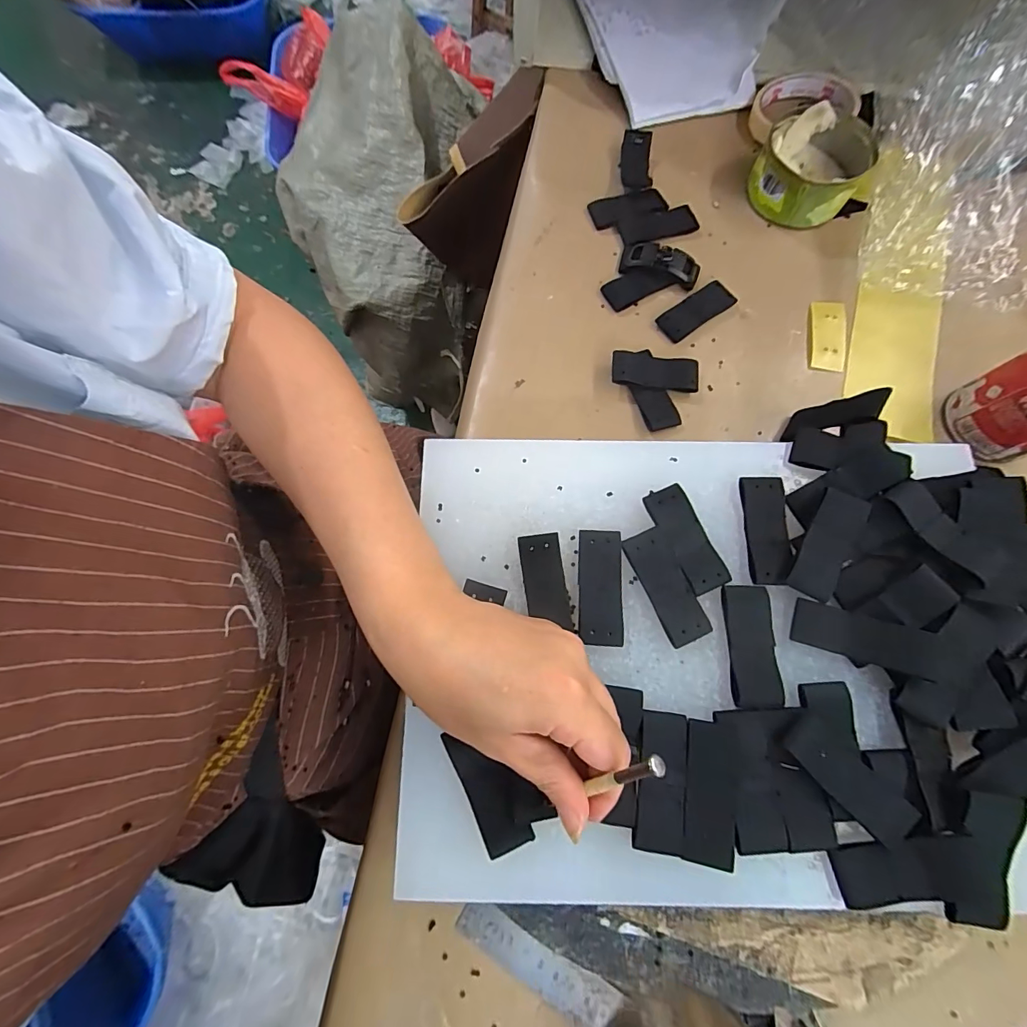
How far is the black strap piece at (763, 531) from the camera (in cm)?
26.9
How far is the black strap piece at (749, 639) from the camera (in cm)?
25.0
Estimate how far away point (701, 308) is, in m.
0.35
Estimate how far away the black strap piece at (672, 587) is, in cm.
25.8
